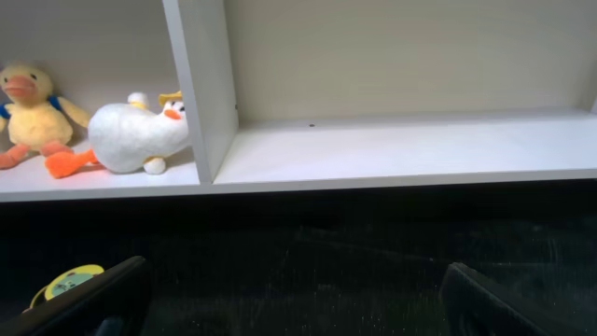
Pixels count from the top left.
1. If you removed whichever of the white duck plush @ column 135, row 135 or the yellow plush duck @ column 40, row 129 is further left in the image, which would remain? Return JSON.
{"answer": "the white duck plush"}
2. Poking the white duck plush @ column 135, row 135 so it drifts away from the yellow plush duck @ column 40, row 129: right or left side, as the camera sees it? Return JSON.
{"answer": "left"}
